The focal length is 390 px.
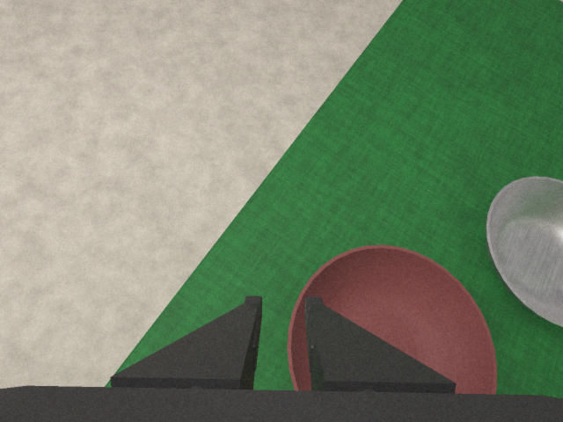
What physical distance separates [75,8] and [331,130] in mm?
1410

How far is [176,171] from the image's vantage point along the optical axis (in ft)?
4.017

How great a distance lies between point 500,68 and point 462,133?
0.449 ft

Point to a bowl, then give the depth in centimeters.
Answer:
[401,314], 37.7 centimeters

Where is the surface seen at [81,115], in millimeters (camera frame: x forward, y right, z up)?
(1254, -640, 305)

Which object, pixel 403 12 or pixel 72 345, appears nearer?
pixel 403 12

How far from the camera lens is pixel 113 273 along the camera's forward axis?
1.079 meters

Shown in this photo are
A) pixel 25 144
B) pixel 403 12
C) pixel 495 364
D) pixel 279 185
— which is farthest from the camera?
pixel 25 144

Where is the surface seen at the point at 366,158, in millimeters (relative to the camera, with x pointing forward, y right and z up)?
(446, 97, 60)

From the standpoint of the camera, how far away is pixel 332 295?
1.193 feet

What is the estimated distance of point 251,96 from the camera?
4.517 ft

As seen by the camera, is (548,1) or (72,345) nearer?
(548,1)

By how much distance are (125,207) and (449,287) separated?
3.314 feet

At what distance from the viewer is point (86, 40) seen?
137.2cm

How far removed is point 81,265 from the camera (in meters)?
1.076

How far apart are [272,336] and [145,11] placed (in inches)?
58.31

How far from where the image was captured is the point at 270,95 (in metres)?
1.390

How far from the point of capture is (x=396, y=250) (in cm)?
35.9
